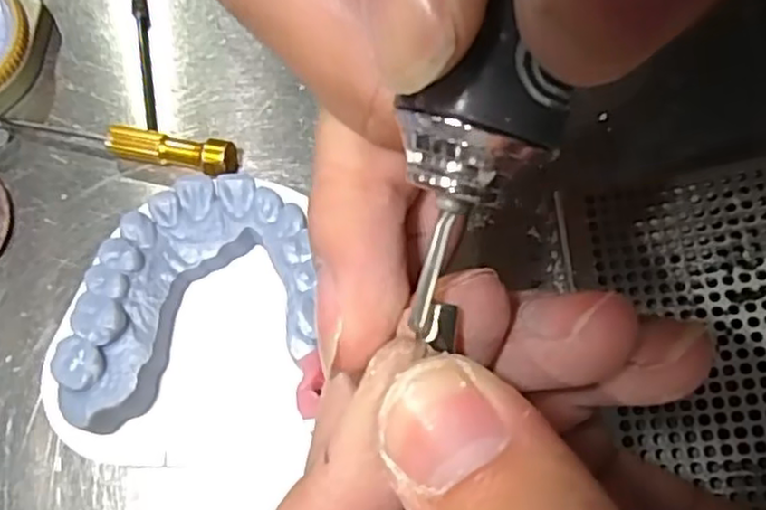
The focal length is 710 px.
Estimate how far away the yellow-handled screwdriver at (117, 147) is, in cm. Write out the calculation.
Edges: (0, 124), (240, 162)
True span parallel to the image plane: about 6.4 cm
Span in pixels = sqrt((240 - 0)^2 + (162 - 124)^2) = 243 px
Distance from the camera = focal length * true span / span in pixels = 710 * 6.4 / 243 = 18.7 cm
